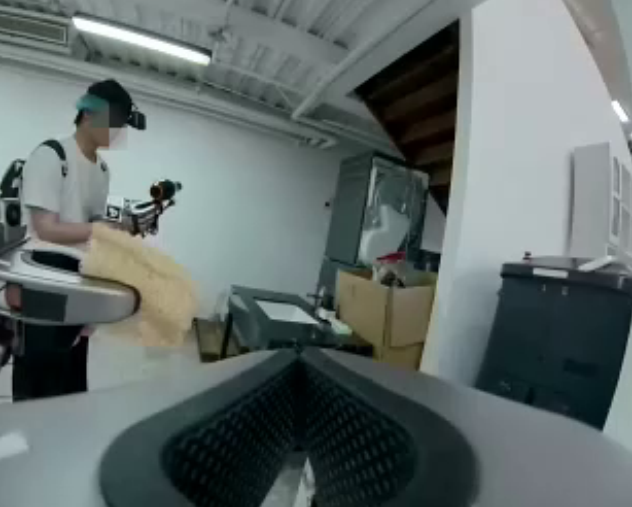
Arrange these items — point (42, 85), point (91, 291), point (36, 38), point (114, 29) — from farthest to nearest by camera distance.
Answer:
1. point (42, 85)
2. point (36, 38)
3. point (114, 29)
4. point (91, 291)

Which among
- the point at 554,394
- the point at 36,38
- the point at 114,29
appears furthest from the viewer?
the point at 36,38

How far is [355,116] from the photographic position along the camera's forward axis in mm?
3216

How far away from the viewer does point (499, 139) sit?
4.612 ft

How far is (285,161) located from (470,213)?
287.6 cm

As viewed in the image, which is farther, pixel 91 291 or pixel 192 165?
pixel 192 165

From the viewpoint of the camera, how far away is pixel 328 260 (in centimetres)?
253.5

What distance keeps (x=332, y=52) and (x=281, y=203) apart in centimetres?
197.2

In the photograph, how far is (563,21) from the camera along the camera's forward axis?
1.83m

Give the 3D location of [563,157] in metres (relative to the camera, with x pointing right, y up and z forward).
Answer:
(1.694, 0.591, 1.738)

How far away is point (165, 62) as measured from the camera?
284.5cm

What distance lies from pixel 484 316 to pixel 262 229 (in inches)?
109.73

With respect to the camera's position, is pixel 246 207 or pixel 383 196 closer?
pixel 383 196

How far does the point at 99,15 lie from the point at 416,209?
3.35 m

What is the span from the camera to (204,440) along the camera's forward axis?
0.07m

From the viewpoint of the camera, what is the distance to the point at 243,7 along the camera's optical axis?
73.73 inches

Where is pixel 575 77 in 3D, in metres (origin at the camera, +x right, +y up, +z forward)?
(2.179, 1.359, 1.880)

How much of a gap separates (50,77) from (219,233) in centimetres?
270.7

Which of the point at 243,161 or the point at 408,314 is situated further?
the point at 243,161

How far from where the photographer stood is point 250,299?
1.88m

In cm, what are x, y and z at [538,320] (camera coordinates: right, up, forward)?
(81.8, -27.1, 102.8)

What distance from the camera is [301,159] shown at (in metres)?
3.90

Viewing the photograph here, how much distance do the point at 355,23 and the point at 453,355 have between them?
2.26 metres
